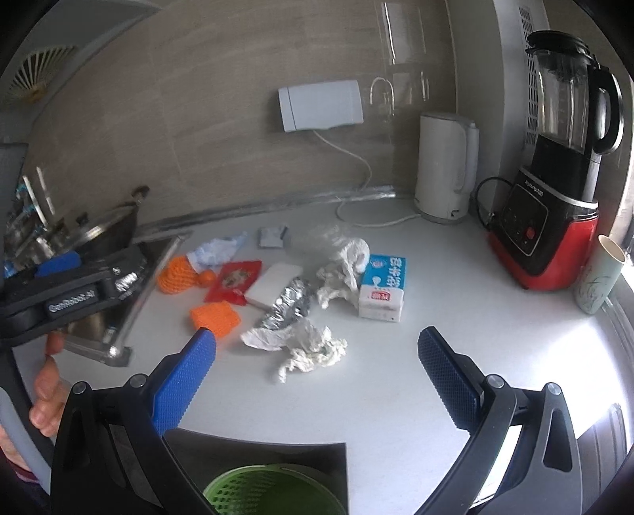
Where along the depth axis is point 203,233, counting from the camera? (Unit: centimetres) The camera is 63.6cm from point 203,233.
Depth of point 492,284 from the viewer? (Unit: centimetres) Its depth is about 35.6cm.
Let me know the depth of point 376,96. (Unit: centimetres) I'd estimate 48.8cm.
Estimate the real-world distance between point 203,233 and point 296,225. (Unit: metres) approx 0.275m
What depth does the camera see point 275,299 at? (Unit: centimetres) That's 38.4cm.
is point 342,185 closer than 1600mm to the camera Yes
